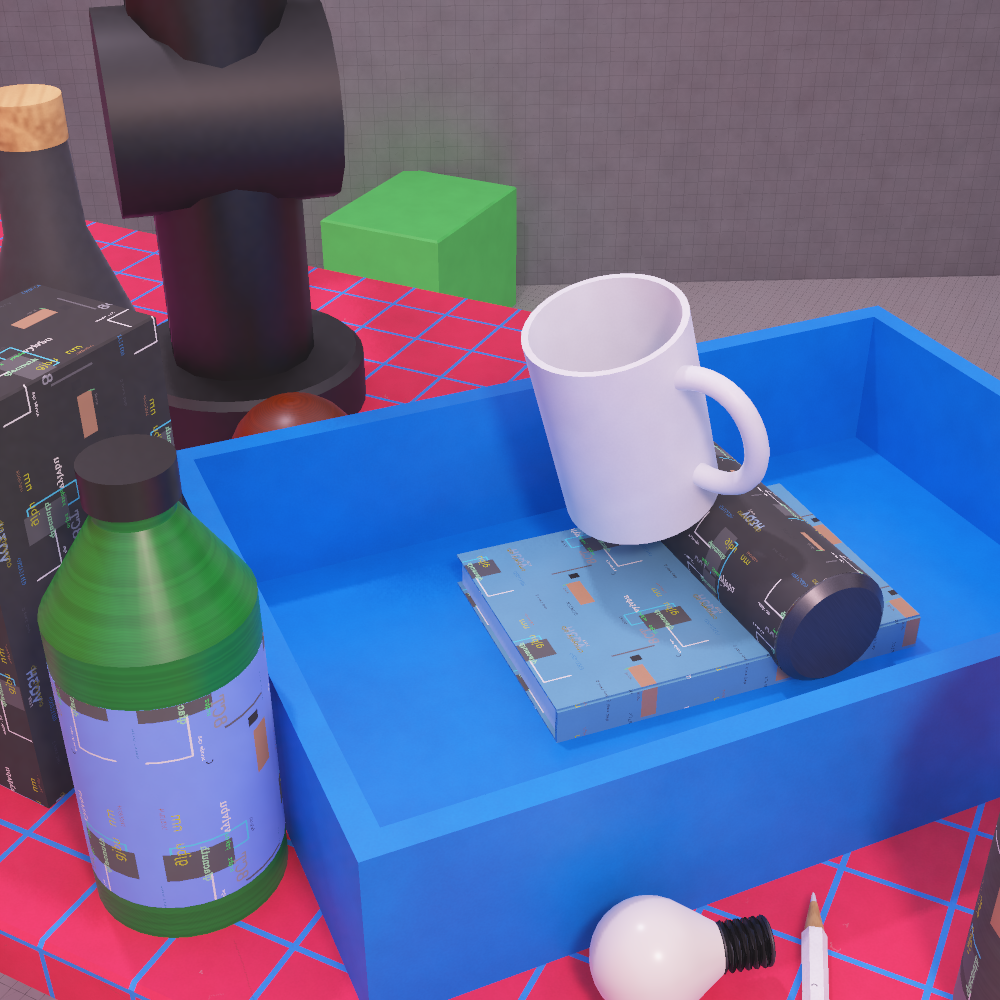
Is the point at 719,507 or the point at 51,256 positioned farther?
the point at 719,507

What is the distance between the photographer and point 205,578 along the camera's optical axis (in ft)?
1.40

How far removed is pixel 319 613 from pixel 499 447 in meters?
0.12

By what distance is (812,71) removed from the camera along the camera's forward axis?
289.8 centimetres

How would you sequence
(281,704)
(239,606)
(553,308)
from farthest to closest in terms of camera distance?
(553,308), (281,704), (239,606)

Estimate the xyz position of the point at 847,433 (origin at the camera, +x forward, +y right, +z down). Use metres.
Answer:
(0.762, 0.190, -0.036)

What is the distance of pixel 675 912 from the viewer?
17.37 inches

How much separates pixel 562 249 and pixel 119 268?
7.152 ft

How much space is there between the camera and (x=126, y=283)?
37.52 inches

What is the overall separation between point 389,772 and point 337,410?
0.665 feet

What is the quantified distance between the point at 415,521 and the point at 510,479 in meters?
0.05

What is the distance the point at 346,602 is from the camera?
638 millimetres

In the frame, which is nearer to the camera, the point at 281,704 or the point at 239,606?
the point at 239,606

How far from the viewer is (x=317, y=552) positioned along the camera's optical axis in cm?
65.6

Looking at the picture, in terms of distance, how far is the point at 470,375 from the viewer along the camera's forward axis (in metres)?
0.84

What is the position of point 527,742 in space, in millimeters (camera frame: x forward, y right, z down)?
(558, 11, 97)

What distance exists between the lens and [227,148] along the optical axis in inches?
26.64
